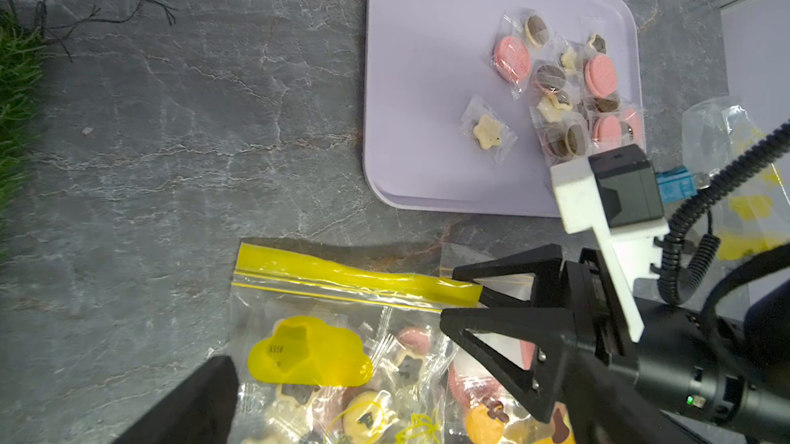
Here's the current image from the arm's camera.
end effector approach distance the strip seen at <359, 280> - 126 mm
the strip seen at <359, 280> L/R of the fingertips - left
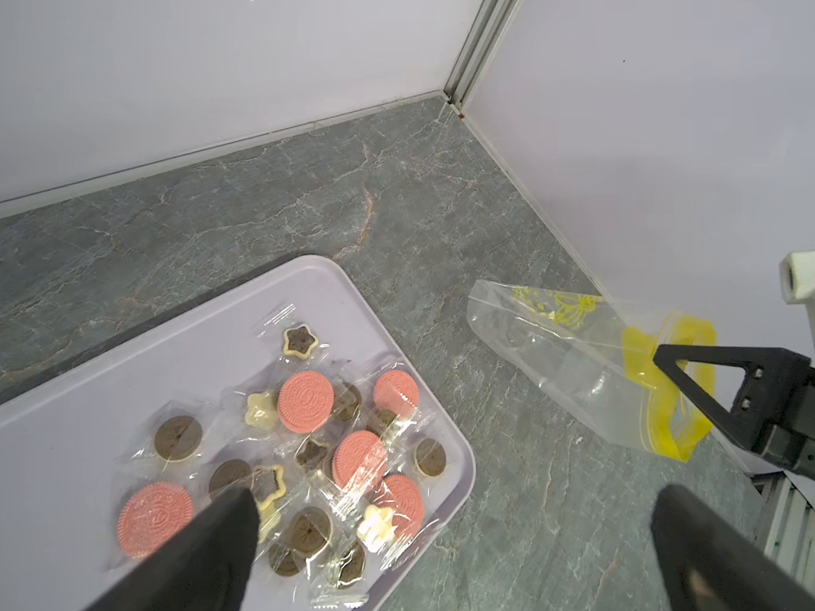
end effector approach distance the tray seen at <20, 456> - 132 mm
the tray seen at <20, 456> L/R of the fingertips - left
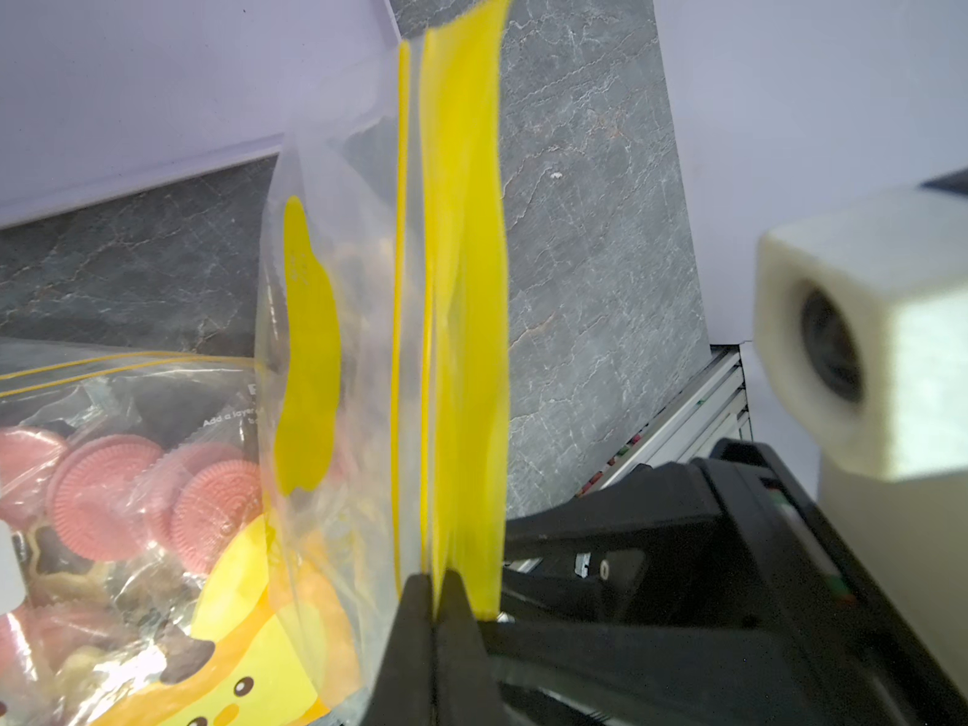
end effector approach distance the cookies seen at <102, 491> - 59 mm
the cookies seen at <102, 491> L/R of the fingertips - left
